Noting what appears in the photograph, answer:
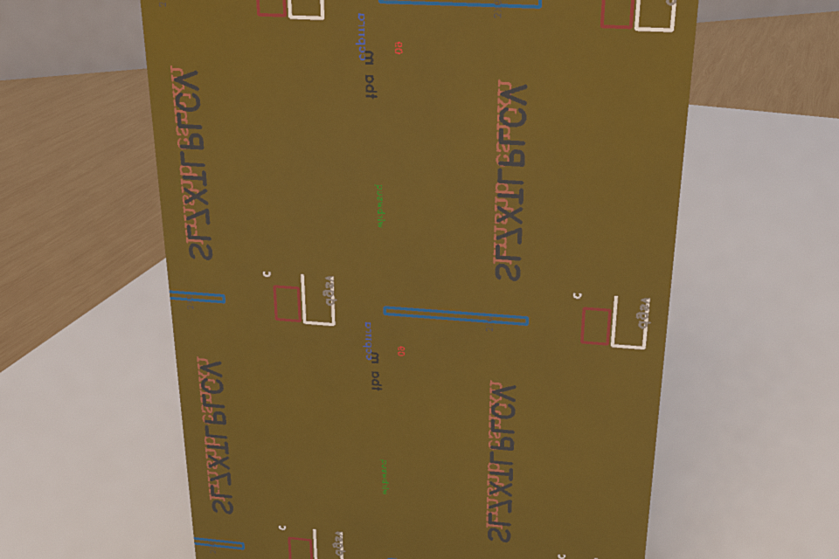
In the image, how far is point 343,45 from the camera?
0.202m

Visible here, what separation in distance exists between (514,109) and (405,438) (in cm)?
7.1

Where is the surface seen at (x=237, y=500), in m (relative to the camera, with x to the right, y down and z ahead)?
(-0.039, 0.047, 0.247)

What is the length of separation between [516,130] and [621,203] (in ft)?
0.074

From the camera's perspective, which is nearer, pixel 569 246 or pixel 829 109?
pixel 569 246

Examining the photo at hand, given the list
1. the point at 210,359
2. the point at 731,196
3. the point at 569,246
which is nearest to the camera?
the point at 569,246

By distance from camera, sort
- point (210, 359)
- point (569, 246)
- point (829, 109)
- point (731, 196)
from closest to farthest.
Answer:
point (569, 246) < point (210, 359) < point (731, 196) < point (829, 109)

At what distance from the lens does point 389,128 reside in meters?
0.207

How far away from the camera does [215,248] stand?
0.731 ft

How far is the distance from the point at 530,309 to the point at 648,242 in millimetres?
25

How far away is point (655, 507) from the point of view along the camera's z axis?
32.4cm

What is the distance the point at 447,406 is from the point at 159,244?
188.4 centimetres

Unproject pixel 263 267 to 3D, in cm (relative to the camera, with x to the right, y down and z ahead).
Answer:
(-3.0, -0.2, 22.3)

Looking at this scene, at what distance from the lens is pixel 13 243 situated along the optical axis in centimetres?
206.1

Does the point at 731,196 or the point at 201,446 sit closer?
the point at 201,446

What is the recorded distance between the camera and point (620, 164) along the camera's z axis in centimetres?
20.3

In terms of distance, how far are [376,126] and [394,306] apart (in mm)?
35

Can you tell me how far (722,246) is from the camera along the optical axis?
49.4cm

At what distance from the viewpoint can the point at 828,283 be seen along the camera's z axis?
1.510 ft

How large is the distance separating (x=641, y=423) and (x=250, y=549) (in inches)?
3.53

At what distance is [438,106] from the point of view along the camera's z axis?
20.4 centimetres

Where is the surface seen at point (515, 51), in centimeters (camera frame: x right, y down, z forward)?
(1.6, -3.9, 19.8)
